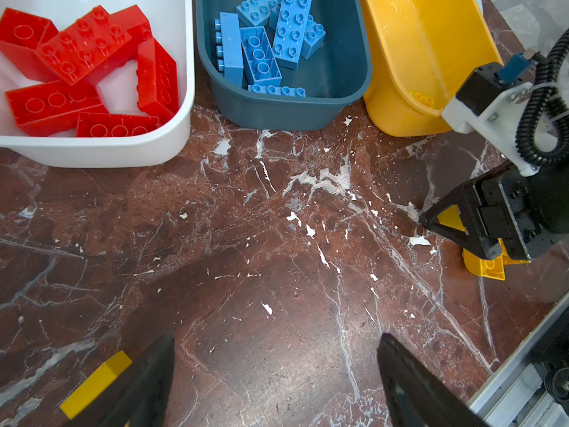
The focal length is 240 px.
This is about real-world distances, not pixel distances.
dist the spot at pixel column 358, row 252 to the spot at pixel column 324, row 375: 11.5 cm
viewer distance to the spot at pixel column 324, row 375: 22.2 cm
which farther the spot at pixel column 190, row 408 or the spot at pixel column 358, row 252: the spot at pixel column 358, row 252
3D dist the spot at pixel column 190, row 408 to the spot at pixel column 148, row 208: 16.1 cm
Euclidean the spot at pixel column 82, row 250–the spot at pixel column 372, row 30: 34.2 cm
